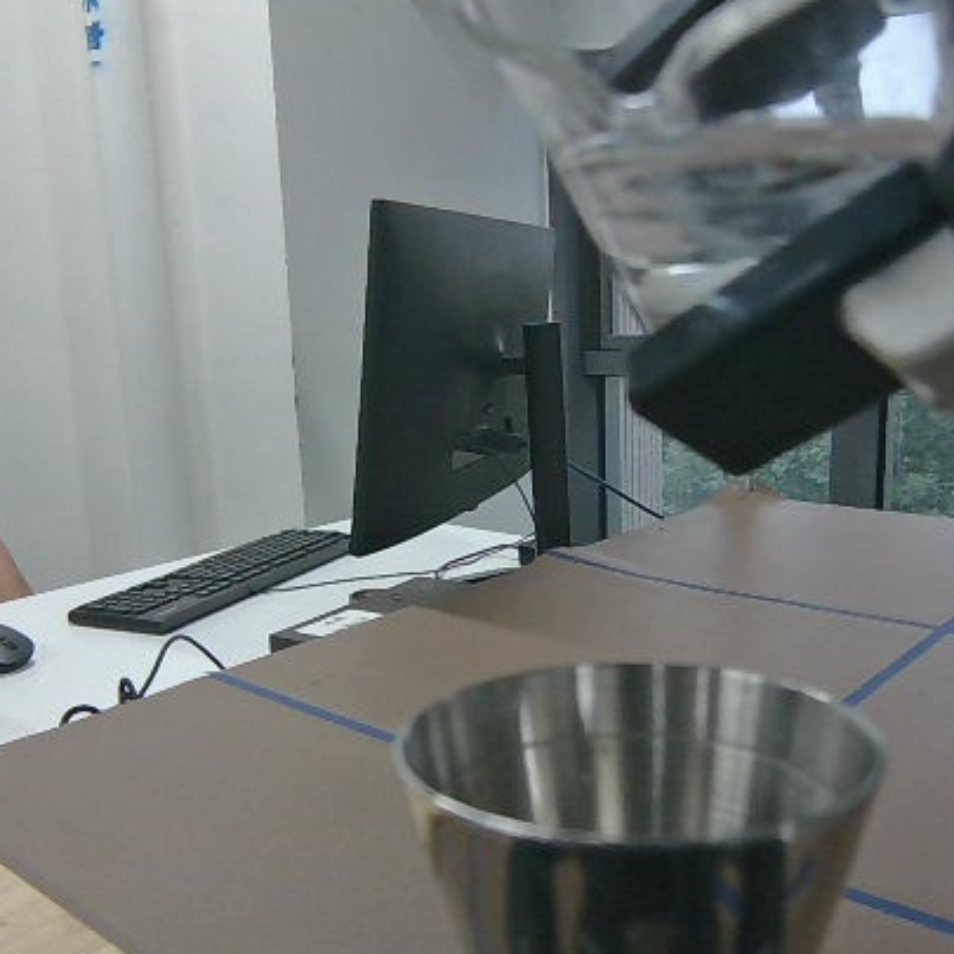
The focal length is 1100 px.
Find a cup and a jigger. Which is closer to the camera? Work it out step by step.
Cup: pixel (712, 93), depth ≈ 10.4 cm
Jigger: pixel (587, 764), depth ≈ 27.7 cm
Comparison: 10.4 < 27.7
Closer to the camera: cup
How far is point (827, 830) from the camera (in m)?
0.208
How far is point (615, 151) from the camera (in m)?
0.105
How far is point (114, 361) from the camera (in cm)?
266.6
